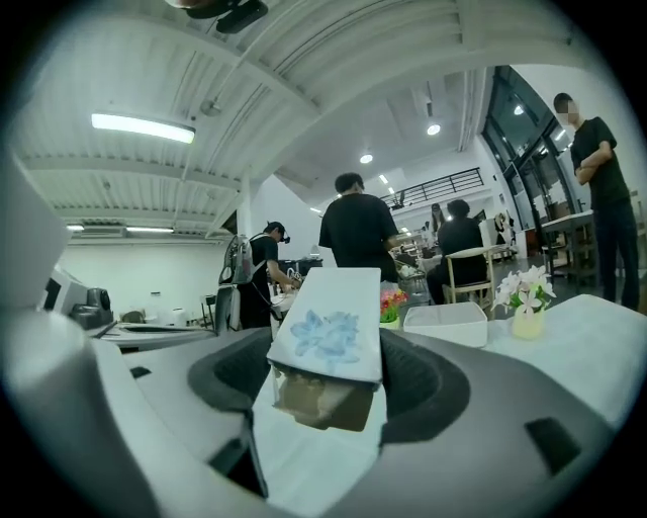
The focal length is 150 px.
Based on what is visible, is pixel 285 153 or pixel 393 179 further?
pixel 393 179

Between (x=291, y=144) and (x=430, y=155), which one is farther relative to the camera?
(x=430, y=155)

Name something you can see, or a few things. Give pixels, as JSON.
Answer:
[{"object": "packet", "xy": [330, 339]}]

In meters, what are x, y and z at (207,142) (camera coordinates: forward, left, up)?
(1.425, 1.484, 1.487)

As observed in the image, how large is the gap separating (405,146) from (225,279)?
7535 mm

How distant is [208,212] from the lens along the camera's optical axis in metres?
3.266

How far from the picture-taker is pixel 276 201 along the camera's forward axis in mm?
3572

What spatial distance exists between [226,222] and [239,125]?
9.328 ft

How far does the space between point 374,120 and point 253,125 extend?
474.1 cm

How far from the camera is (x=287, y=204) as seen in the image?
154.22 inches

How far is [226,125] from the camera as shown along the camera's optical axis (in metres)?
1.308

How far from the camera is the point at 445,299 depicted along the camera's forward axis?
1324mm

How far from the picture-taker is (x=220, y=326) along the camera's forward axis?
97.3 centimetres

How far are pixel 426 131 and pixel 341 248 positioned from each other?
267.08 inches

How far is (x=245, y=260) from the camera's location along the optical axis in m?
1.128

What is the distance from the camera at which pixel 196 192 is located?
2.370 metres

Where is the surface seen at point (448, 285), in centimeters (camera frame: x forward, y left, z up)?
(111.3, -112.0, -26.1)

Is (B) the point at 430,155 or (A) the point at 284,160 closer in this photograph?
(A) the point at 284,160
